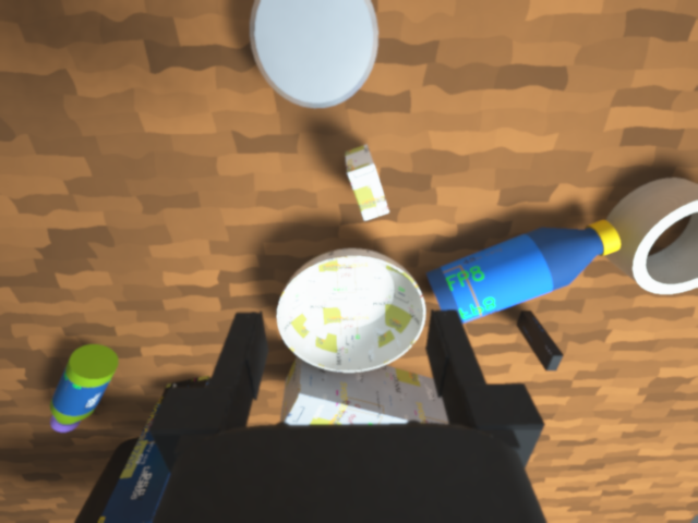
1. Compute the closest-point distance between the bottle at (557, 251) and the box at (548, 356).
5 cm
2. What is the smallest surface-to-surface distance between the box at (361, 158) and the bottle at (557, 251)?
9 cm
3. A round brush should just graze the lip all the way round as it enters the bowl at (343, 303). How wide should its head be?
14 cm
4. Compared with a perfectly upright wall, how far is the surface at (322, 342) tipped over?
32 deg
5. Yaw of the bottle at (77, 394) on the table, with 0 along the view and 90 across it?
39 deg
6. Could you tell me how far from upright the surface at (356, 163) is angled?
0 deg
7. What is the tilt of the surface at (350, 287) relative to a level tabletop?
0 deg
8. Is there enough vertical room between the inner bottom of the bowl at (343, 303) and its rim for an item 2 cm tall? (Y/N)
Y
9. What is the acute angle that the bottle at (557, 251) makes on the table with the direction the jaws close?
25 deg
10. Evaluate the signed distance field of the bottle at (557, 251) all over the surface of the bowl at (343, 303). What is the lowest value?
1 cm
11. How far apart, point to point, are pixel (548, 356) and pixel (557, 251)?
11 cm
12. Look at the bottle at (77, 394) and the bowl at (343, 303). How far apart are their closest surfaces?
20 cm
